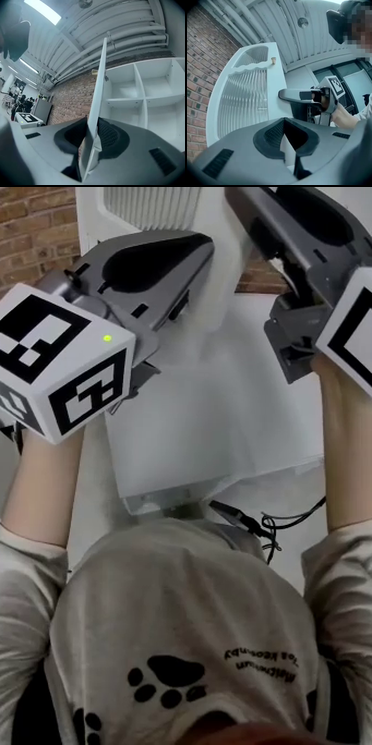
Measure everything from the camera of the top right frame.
- greater camera distance (the point at (319, 76), the point at (305, 74)): The point at (319, 76).
- true distance the point at (319, 65) to the point at (305, 74): 2ft.
- the point at (319, 65) distance to camera: 5ft.
- front-most of the point at (325, 64), the point at (282, 96): The point at (282, 96).
- depth reading for the point at (308, 68): 5ft.
- the point at (312, 79) camera depth: 4ft.
